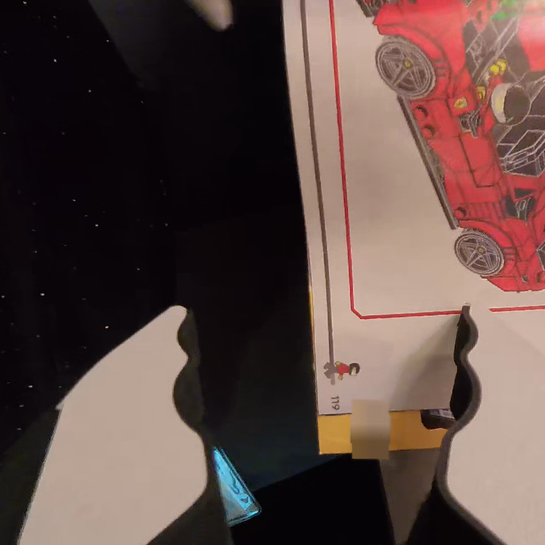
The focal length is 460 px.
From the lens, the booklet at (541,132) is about 0.128 m away.
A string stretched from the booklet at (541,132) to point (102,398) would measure 0.131 m.
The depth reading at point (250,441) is 0.278 m.
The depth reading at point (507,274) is 0.133 m.
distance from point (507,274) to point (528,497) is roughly 0.084 m
